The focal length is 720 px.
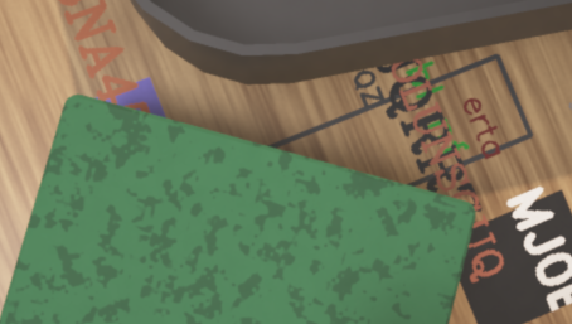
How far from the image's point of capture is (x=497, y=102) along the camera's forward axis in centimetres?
19.9

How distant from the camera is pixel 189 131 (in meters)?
0.167

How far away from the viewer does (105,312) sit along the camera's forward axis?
0.537 ft

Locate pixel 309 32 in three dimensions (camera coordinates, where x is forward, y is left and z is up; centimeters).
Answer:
(19.6, -0.7, 3.5)

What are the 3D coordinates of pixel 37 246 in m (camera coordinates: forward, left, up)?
(0.164, 0.055, -0.019)

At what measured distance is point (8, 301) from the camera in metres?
0.163

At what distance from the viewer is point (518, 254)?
19.5 centimetres

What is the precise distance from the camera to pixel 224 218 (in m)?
0.166

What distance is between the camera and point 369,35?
16.3 centimetres

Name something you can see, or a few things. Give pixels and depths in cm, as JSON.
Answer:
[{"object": "sponge", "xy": [226, 274], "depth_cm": 16.5}]

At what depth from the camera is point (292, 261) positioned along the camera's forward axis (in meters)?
0.165
